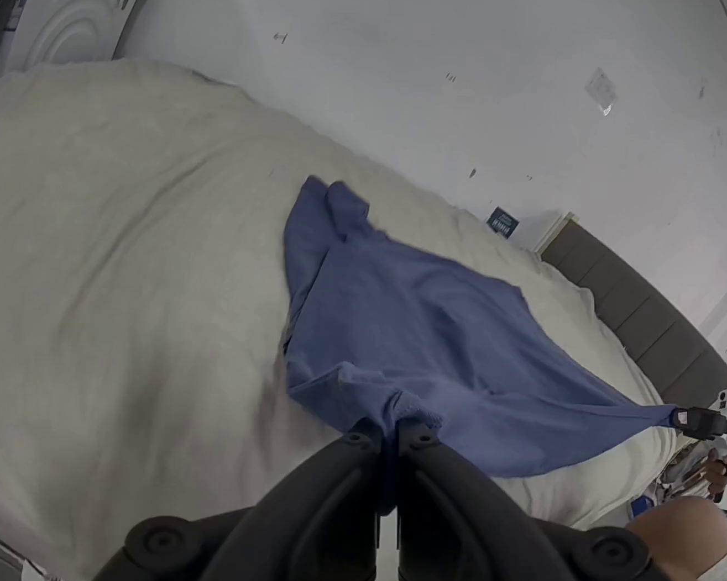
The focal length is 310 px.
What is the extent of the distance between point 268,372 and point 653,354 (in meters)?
1.237

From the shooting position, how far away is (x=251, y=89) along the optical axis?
0.978m

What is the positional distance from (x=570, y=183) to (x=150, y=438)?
1.804 meters

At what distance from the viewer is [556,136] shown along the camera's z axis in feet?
3.856

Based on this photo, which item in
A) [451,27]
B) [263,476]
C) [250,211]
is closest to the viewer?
[263,476]

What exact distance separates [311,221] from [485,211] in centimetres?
122.3

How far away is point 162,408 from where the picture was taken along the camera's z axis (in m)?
0.153

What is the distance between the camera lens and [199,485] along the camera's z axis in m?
0.136

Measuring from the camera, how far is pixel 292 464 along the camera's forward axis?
173 millimetres

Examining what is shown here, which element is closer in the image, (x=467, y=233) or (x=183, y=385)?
(x=183, y=385)

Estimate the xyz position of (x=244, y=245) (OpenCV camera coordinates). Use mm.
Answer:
(-121, -45, 304)

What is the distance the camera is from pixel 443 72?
1.005 metres

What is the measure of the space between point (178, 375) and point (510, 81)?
1454 millimetres

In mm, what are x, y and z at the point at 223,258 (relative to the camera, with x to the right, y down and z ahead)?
(-130, -29, 272)

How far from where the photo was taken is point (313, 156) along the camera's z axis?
2.247 ft

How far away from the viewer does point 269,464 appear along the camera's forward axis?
0.167m

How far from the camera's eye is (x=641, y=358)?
0.813m

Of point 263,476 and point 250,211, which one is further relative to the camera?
point 250,211

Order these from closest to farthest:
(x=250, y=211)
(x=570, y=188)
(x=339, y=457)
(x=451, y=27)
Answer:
(x=339, y=457) → (x=250, y=211) → (x=451, y=27) → (x=570, y=188)

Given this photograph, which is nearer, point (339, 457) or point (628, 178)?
point (339, 457)

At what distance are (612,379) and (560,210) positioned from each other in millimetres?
1092

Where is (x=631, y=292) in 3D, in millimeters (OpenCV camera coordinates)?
(1056, 12, 938)

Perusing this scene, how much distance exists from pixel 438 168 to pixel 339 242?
3.378 ft
